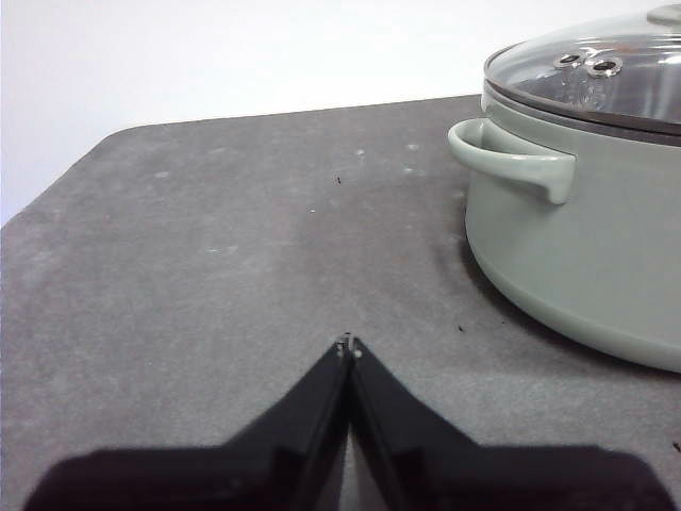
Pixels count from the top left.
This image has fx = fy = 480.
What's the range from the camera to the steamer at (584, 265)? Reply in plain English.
24.3 cm, roughly.
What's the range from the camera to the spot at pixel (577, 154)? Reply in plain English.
22.4 cm, roughly.
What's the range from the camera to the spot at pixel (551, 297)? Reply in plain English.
26.7 cm, roughly.
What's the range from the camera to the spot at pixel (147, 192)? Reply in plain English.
54.3 cm, roughly.
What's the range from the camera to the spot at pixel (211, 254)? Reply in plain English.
41.2 cm, roughly.
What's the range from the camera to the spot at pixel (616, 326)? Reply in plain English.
24.6 cm, roughly.
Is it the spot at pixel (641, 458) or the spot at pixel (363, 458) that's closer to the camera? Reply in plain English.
The spot at pixel (363, 458) is nearer the lens.
